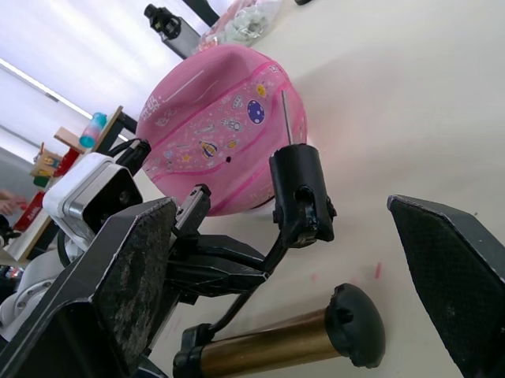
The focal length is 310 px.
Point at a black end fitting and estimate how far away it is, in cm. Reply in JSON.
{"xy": [353, 322], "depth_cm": 17.7}
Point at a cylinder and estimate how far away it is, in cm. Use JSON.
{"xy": [301, 342], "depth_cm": 19.4}
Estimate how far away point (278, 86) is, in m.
0.261
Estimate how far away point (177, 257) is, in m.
0.195
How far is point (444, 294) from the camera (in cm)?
7.3
